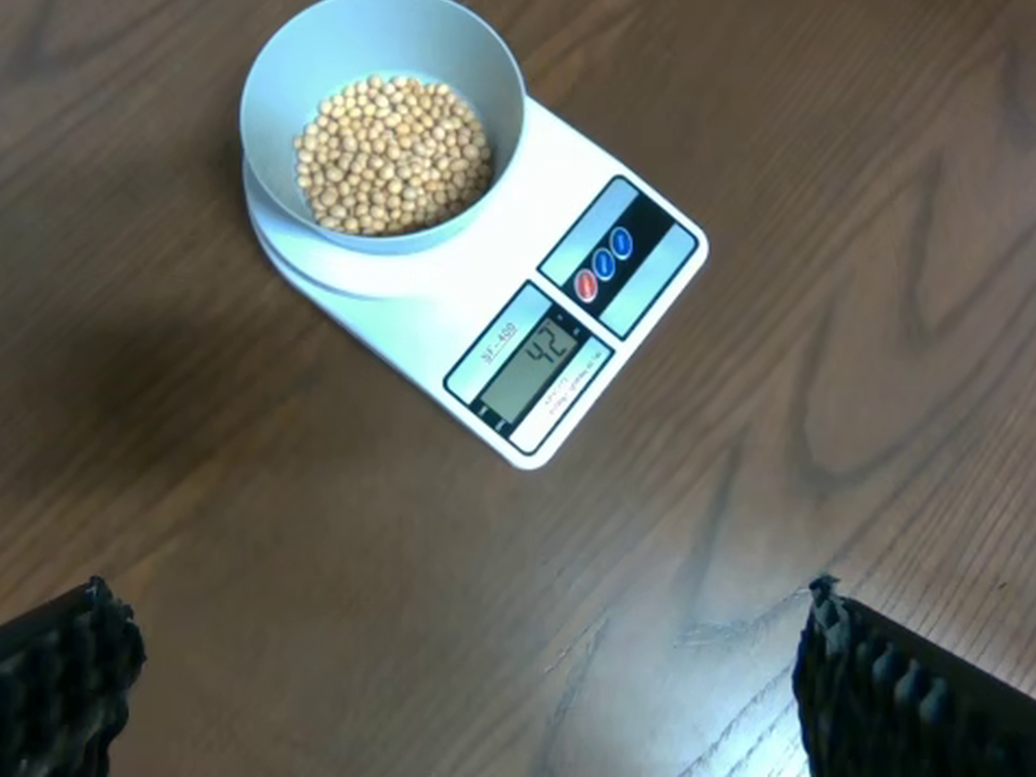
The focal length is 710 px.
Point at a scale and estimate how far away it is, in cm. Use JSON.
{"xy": [507, 315], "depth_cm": 34.2}
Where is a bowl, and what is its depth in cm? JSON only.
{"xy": [371, 33], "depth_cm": 32.4}
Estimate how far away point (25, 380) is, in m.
0.356
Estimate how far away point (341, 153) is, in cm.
33.0
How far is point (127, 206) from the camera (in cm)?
37.8
